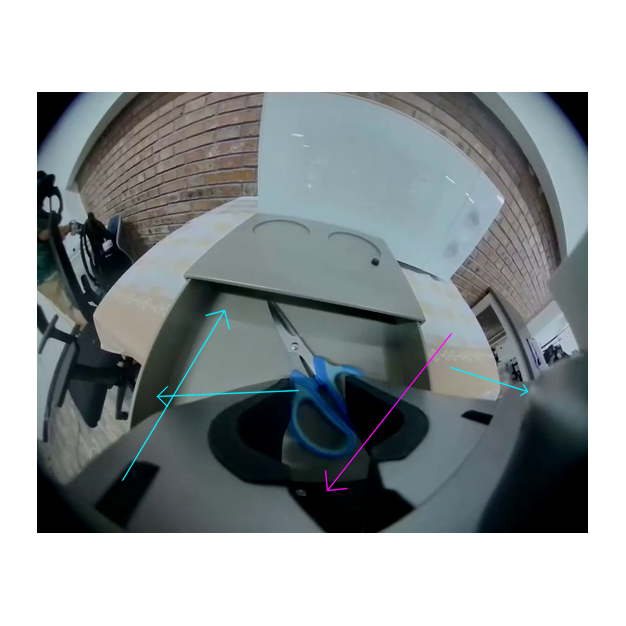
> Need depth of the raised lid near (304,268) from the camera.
approx. 13 cm
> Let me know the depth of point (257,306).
approx. 15 cm
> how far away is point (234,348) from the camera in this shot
approx. 12 cm
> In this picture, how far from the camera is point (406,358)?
approx. 12 cm
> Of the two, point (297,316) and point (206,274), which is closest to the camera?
point (206,274)
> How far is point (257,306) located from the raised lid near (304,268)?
approx. 7 cm
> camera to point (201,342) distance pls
approx. 11 cm
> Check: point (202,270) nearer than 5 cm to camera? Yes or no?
no
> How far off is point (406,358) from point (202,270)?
approx. 22 cm
